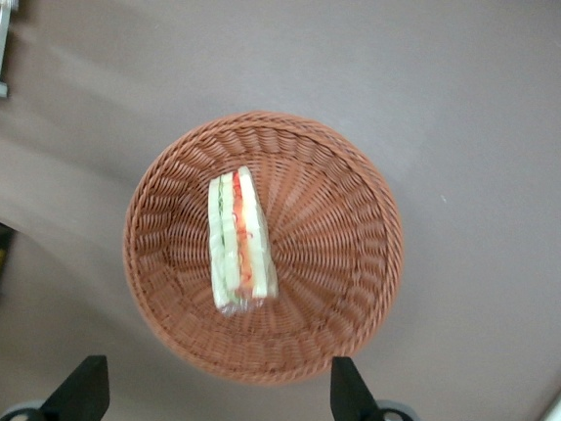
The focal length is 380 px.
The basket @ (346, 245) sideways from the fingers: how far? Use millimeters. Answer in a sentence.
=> The horizontal offset in the image from the tool tip to the basket @ (346, 245) is 121 millimeters to the right.
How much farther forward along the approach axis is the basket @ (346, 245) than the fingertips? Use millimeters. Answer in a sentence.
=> Depth-wise, along the approach, the basket @ (346, 245) lies in front of the fingers by 267 millimeters.
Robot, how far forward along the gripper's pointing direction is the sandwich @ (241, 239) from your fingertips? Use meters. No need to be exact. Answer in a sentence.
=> Depth-wise, along the approach, the sandwich @ (241, 239) lies in front of the fingers by 0.19 meters.
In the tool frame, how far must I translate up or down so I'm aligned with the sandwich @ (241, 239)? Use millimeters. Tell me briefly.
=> The gripper should go 21 millimeters up.
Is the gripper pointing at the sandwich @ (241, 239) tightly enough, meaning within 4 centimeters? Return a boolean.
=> True
